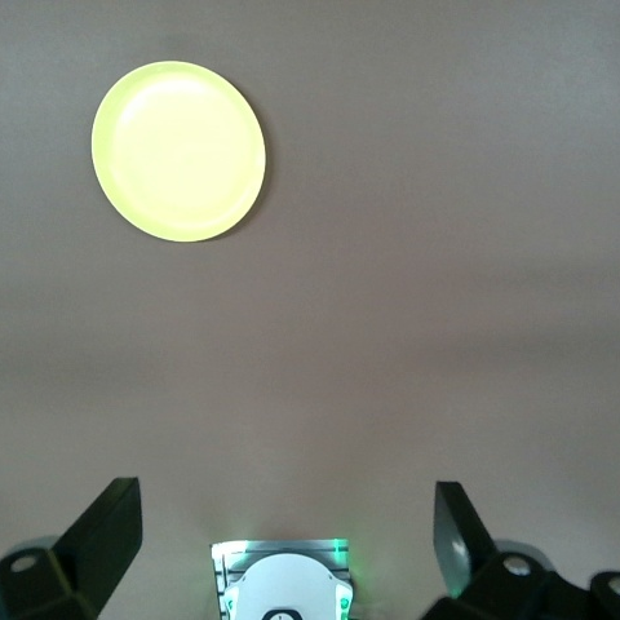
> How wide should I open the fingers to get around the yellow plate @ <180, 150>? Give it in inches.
7.3 in
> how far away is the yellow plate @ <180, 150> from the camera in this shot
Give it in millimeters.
548 mm
